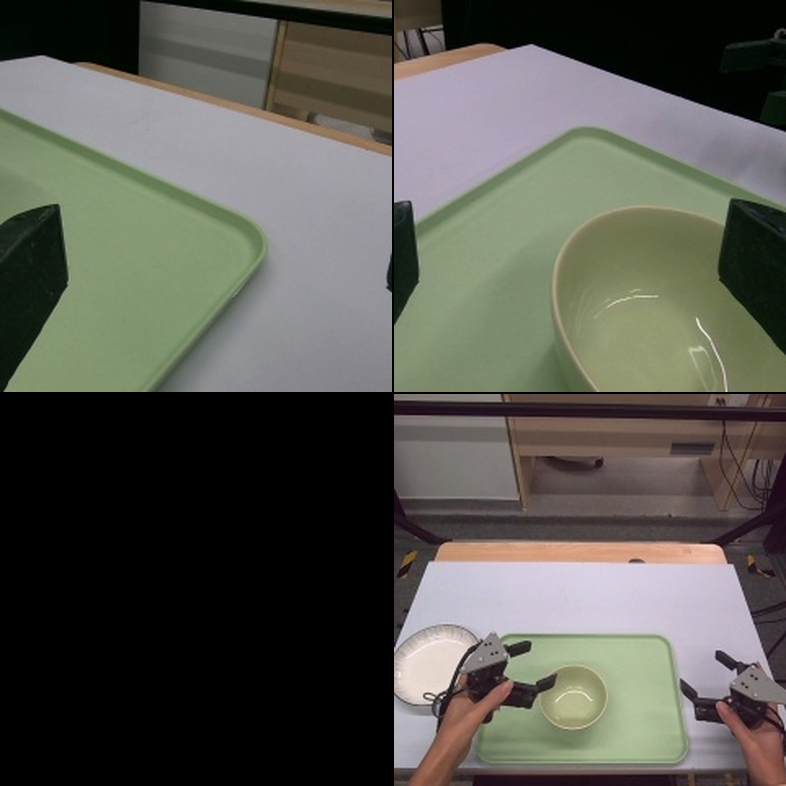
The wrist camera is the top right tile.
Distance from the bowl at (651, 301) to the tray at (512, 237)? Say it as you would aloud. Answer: ten centimetres
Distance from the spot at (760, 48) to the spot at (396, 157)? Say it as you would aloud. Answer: thirty-four centimetres
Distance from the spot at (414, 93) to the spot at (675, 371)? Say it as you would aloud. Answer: thirty-seven centimetres
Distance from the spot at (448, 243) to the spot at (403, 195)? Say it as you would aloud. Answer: seven centimetres
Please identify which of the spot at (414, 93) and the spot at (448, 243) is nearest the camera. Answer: the spot at (448, 243)
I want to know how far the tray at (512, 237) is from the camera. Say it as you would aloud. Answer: twenty-four centimetres
